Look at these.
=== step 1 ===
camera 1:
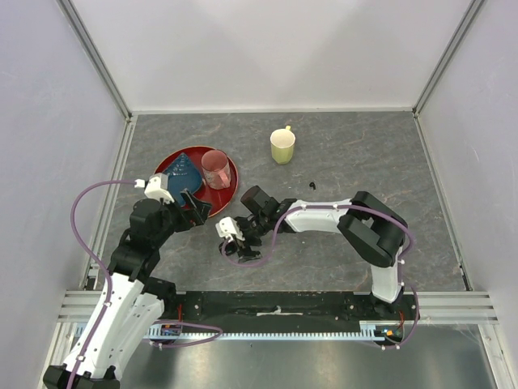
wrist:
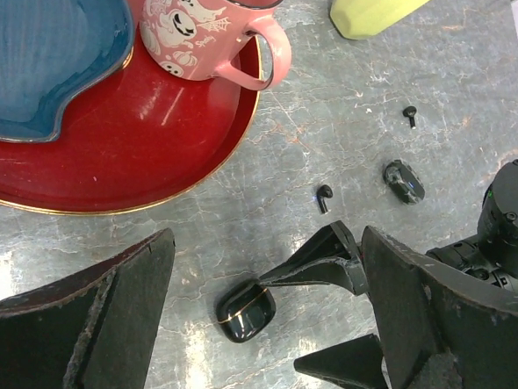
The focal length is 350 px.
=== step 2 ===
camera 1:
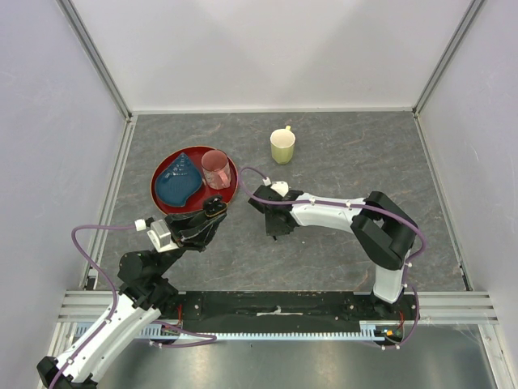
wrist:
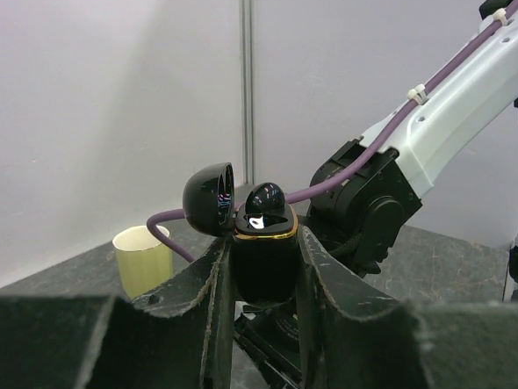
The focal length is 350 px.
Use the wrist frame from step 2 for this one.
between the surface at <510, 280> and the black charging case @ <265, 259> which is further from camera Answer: The surface at <510, 280>.
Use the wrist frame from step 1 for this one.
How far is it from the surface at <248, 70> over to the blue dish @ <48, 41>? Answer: 17.0 cm.
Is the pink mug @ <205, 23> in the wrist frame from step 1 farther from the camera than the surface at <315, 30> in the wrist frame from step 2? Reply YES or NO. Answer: NO.
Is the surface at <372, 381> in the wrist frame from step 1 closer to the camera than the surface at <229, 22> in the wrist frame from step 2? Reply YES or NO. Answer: YES.
